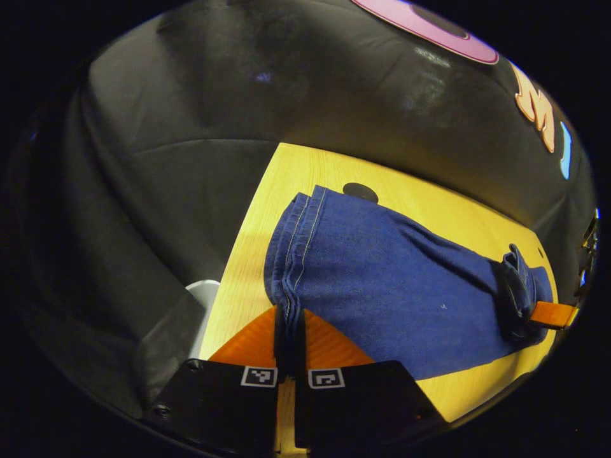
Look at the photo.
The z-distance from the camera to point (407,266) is 19 centimeters.
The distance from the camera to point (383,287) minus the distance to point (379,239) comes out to -4 centimeters.
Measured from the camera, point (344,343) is 9 centimeters away.
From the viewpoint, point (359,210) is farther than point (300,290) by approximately 8 centimeters.
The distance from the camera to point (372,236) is 20 centimeters.
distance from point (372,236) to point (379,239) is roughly 1 centimeter
